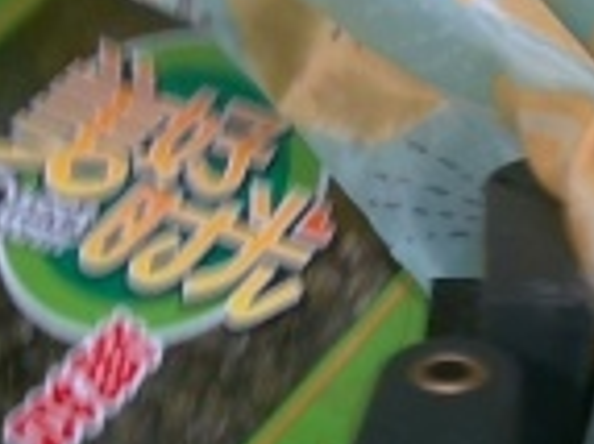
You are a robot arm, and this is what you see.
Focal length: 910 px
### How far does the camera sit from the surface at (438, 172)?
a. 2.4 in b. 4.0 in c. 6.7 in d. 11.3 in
b. 4.0 in

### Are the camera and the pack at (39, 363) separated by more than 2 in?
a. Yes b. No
a. Yes

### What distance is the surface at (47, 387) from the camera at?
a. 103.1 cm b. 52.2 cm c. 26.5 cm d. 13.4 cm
d. 13.4 cm

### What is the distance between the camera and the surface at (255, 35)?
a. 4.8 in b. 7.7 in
a. 4.8 in

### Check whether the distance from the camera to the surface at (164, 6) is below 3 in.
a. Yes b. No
b. No

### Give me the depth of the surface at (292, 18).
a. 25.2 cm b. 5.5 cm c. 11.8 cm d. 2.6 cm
c. 11.8 cm

